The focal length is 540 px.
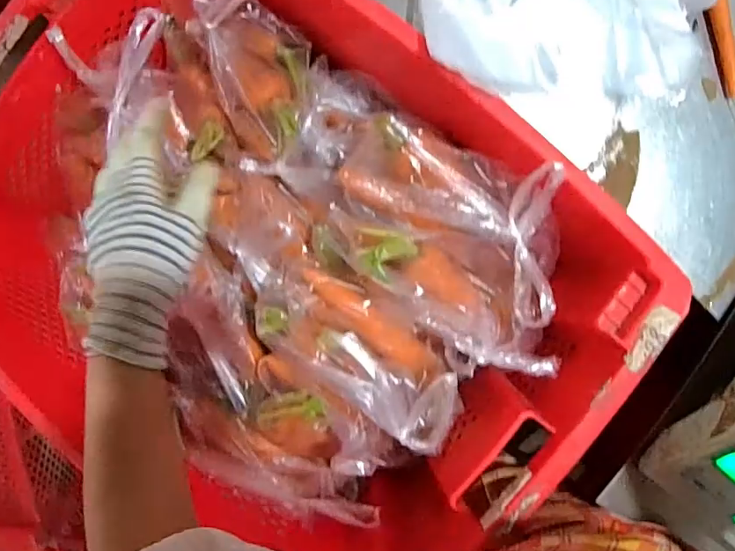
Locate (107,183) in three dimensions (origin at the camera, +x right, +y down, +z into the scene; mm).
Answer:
(-177, -62, 332)

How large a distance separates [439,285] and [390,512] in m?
0.245

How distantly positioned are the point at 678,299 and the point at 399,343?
0.233m

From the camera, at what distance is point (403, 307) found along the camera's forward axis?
462 mm

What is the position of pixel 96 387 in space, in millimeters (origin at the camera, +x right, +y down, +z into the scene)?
(-168, 66, 296)

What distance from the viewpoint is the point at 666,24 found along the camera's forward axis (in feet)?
1.244

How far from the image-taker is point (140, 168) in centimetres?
31.4

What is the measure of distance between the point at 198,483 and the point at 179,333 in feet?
0.470

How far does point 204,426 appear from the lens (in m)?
0.475

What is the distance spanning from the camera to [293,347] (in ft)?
1.380

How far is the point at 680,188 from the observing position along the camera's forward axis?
394 millimetres

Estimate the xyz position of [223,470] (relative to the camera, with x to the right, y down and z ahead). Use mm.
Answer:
(-140, 181, 475)

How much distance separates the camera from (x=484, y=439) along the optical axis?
0.431m

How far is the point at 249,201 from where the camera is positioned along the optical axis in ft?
1.577

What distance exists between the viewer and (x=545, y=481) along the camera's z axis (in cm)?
37.2
